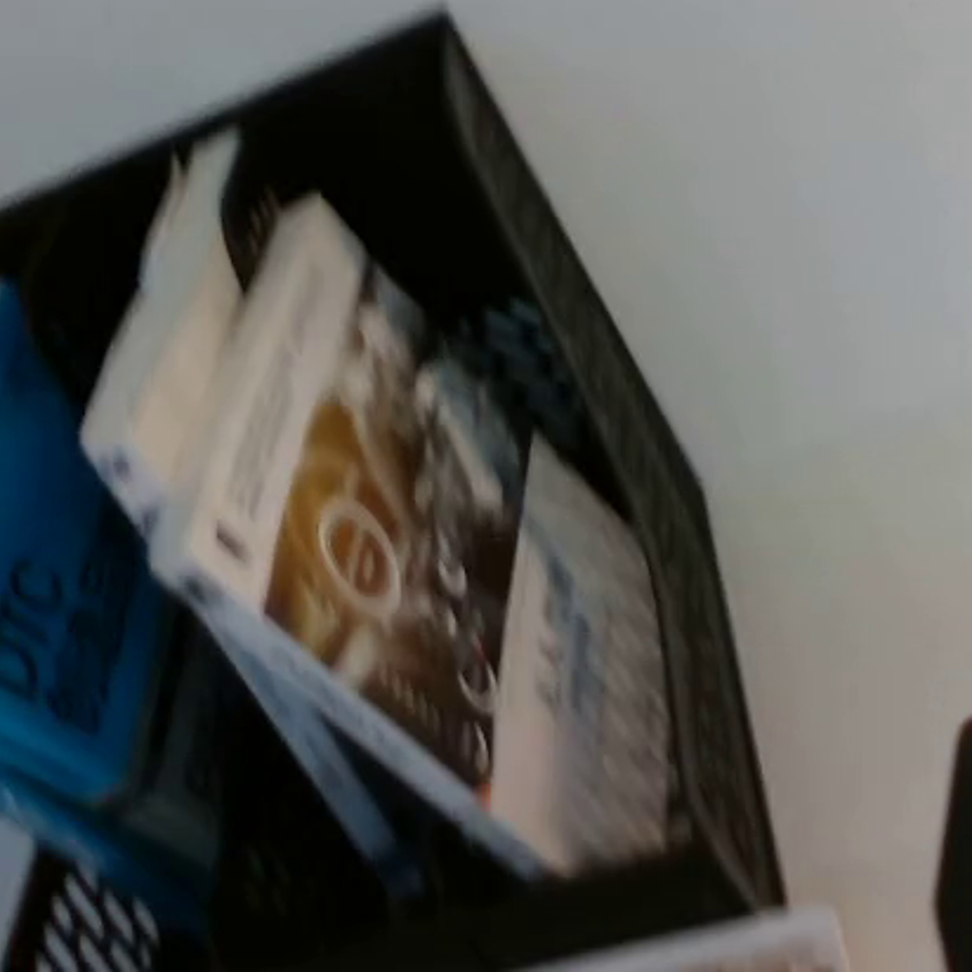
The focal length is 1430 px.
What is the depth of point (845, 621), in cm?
59.0
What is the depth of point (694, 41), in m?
0.512
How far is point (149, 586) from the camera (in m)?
0.542
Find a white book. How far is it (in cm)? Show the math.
Pixel: (147, 406)
Edge pixels: (127, 309), (225, 344)
Apparent size = √((225 - 127)² + (344 - 309)²) = 104 px
Actual size ≈ 3.1 cm
Distance = focal length × actual size / apparent size = 1430 × 3.1 / 104 = 42.6 cm
